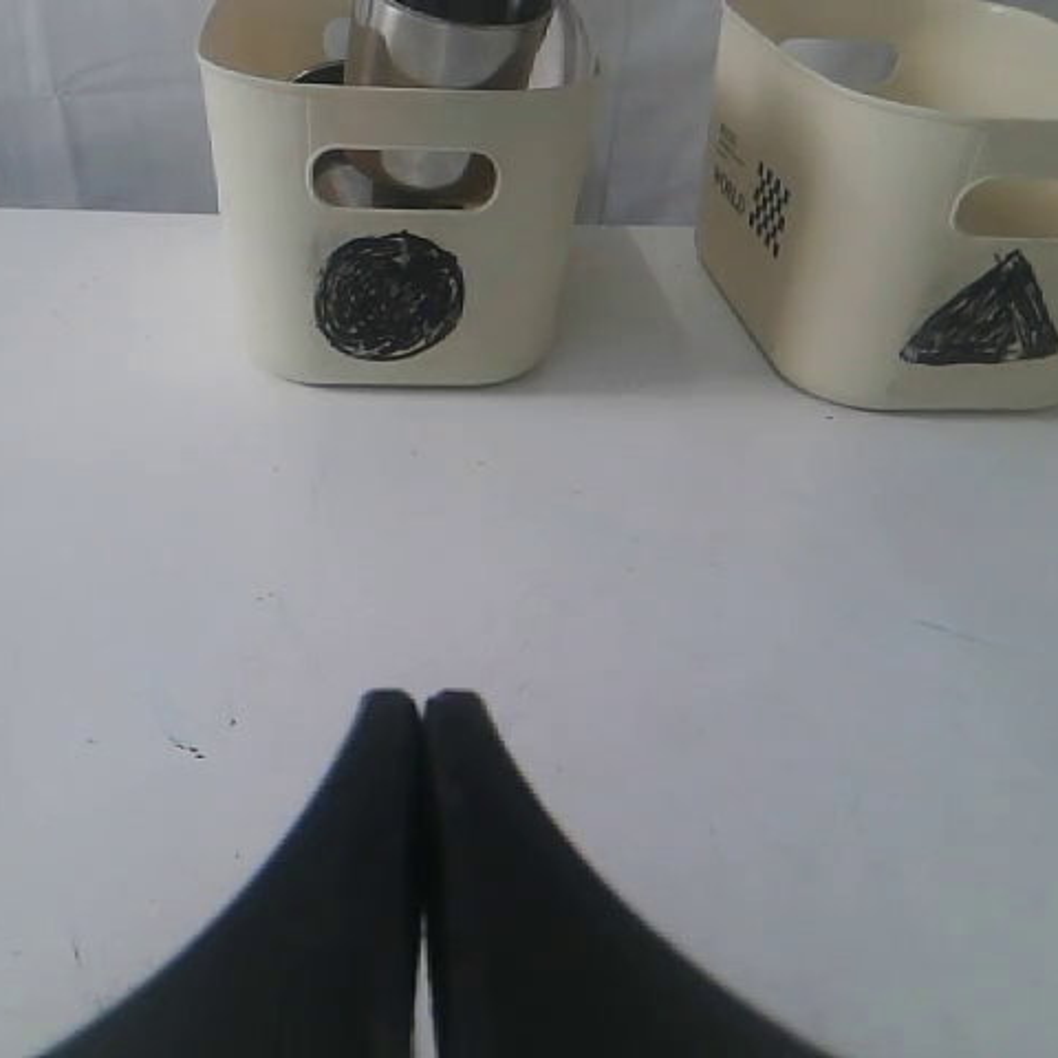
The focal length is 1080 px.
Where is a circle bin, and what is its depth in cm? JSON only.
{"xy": [362, 292], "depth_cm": 47.8}
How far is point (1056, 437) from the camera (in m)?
0.507
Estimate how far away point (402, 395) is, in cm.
51.5
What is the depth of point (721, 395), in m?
0.524
